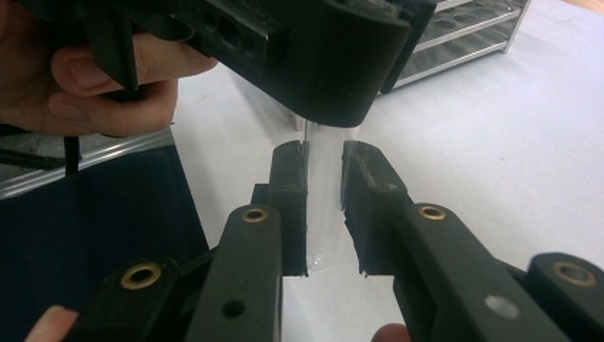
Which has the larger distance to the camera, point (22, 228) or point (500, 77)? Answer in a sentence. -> My answer is point (500, 77).
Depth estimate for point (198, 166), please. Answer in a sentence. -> The camera is 23.6 cm from point (198, 166).
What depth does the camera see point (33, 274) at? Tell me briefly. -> Close to 22.5 cm.
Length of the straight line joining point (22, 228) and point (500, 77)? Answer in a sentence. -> I'd say 43.8 cm.
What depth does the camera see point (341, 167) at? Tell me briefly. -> 8.3 cm, roughly.
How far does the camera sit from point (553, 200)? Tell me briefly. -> Close to 19.9 cm.
